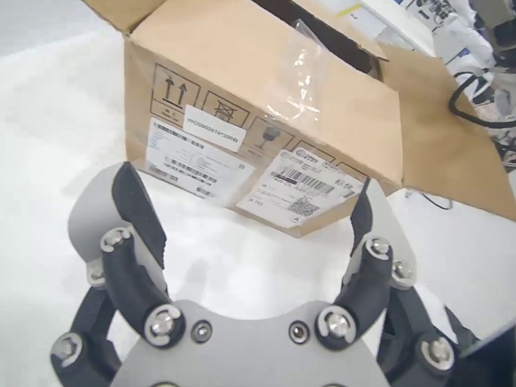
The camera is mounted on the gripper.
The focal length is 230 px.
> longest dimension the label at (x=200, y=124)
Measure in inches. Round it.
~2 in
